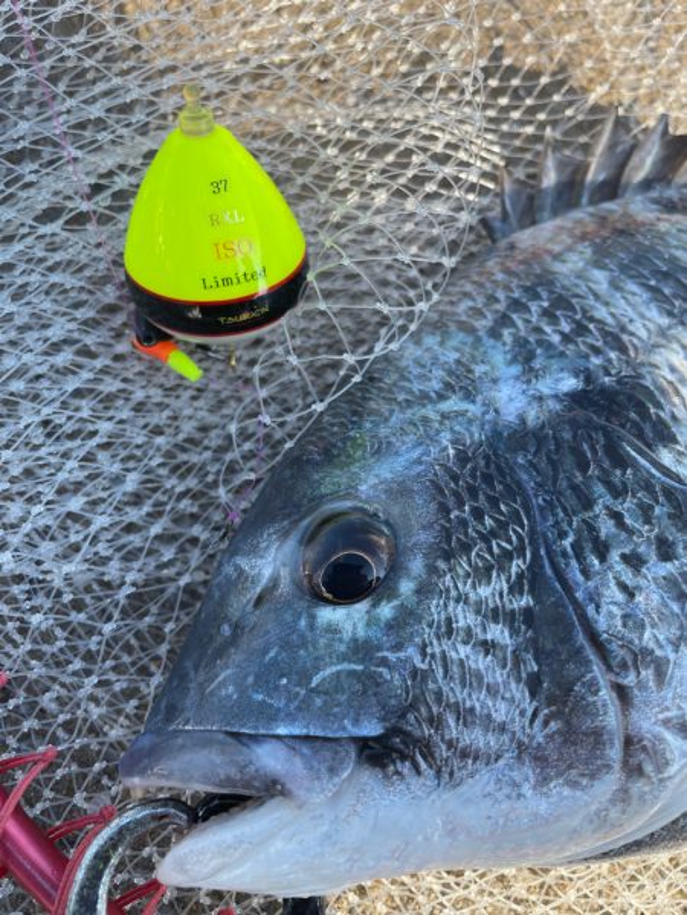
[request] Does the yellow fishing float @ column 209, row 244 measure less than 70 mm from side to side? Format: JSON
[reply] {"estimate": true}
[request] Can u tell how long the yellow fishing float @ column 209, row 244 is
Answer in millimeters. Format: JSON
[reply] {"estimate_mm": 55}
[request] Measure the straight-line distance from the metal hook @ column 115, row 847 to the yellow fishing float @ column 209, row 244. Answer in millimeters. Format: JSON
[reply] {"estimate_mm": 111}
